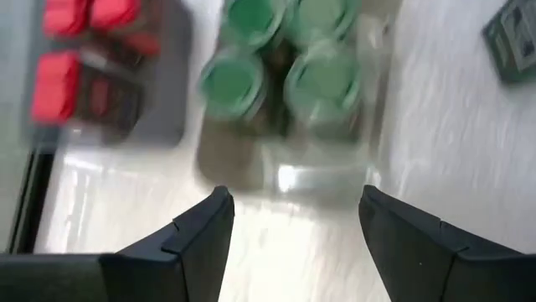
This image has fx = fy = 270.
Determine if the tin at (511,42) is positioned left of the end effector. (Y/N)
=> N
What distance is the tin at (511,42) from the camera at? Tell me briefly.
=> About 21.3 cm.
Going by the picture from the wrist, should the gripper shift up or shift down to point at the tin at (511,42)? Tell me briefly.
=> Should be up.
